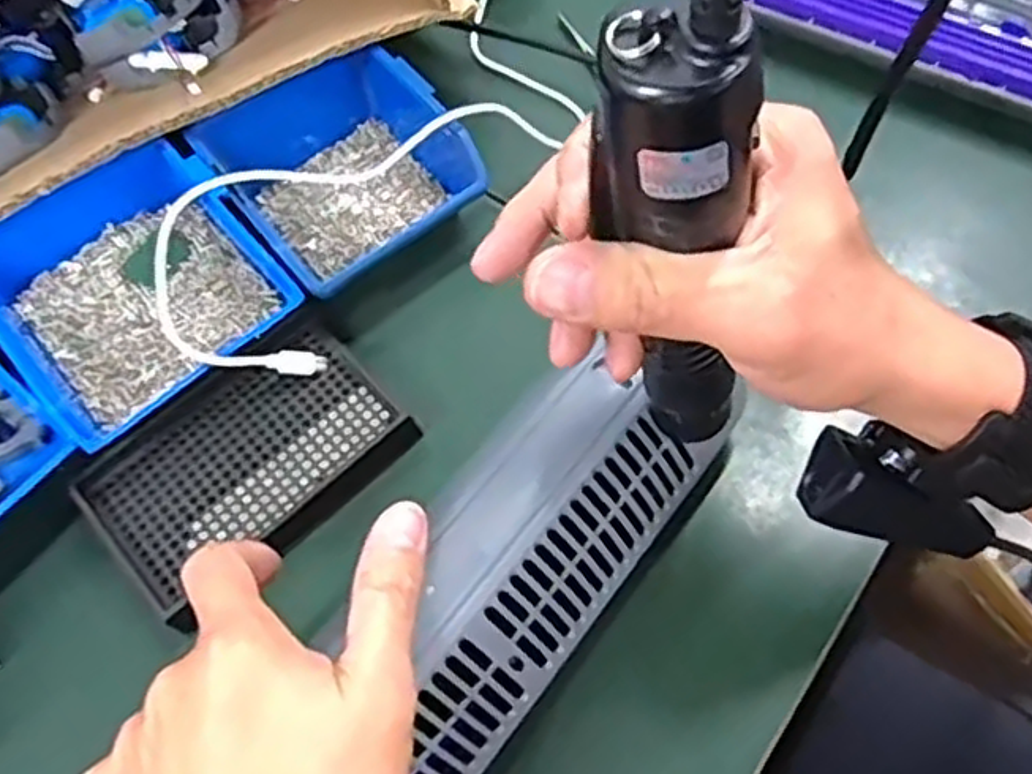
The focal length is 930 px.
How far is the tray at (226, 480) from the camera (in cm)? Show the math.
Edges: (119, 562), (362, 368)
Real size ≈ 14.5 cm
Size in pixels = √((362 − 119)² + (562 − 368)²) = 311 px
Distance from the camera = focal length × real size / size in pixels = 930 × 14.5 / 311 = 43.4 cm
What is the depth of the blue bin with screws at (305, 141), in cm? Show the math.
Edges: (246, 223), (437, 94)
Real size ≈ 12.3 cm
Size in pixels = √((437 − 246)² + (223 − 94)²) = 230 px
Distance from the camera = focal length × real size / size in pixels = 930 × 12.3 / 230 = 49.7 cm
